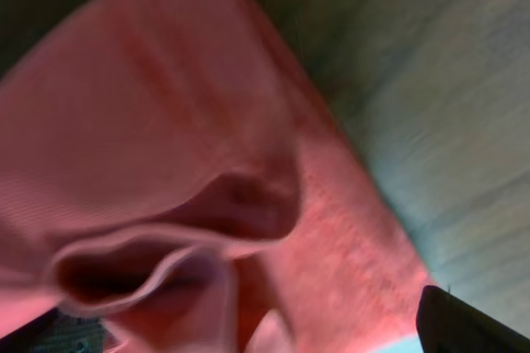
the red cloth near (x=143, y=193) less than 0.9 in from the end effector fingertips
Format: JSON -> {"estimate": false}
